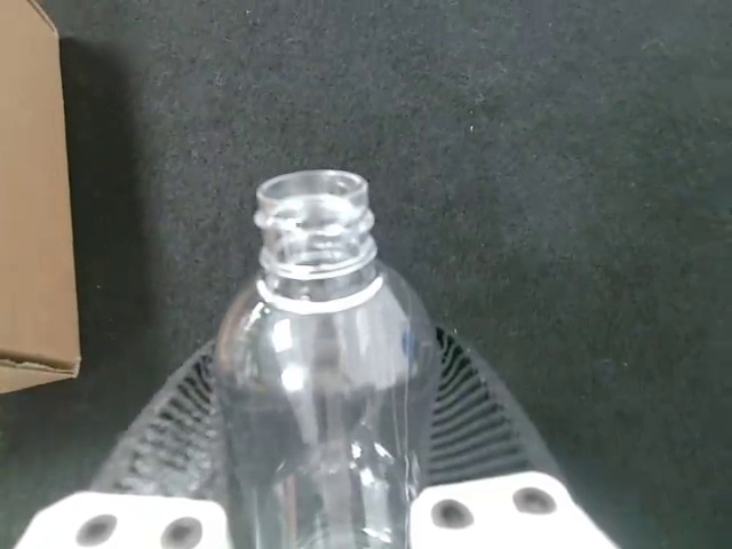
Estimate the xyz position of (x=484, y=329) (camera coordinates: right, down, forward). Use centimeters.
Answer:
(4.3, 2.0, 17.5)

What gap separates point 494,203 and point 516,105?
4.0cm

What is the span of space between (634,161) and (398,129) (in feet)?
0.280

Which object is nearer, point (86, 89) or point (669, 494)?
point (669, 494)

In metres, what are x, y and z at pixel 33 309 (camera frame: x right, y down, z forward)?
(-0.101, 0.012, 0.162)

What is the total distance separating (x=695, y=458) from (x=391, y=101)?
15.8 centimetres

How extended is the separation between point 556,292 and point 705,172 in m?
0.070

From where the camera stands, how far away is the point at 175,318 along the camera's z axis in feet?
0.602

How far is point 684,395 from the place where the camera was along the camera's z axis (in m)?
0.165

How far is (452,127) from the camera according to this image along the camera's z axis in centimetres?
19.6

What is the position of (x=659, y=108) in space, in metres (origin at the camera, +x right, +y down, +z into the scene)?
(0.110, -0.059, 0.191)

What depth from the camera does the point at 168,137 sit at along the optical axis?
0.204 metres

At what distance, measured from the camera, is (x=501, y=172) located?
0.190 meters

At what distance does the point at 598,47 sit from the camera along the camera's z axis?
0.199 metres

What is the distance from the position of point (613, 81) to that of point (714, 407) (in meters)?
0.119

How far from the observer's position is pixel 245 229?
191 mm

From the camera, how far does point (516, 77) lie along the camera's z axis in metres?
0.199

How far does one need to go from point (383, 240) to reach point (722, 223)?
0.116 m

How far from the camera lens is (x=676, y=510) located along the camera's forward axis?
0.156 meters
